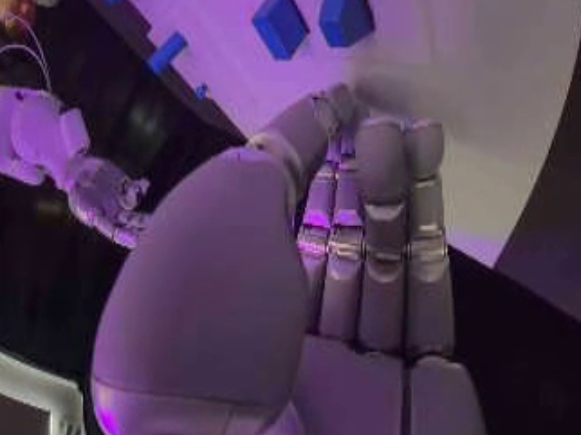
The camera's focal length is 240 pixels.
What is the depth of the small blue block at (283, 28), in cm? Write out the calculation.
Physical size ≈ 2.0 cm
Opposite edges: (267, 1), (295, 47)
Size in pixels = √((295 - 267)² + (47 - 1)²) = 54 px
Distance = focal length × physical size / size in pixels = 240 × 2.0 / 54 = 8.9 cm
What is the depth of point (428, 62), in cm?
7.4
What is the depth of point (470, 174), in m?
0.101
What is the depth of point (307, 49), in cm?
11.7
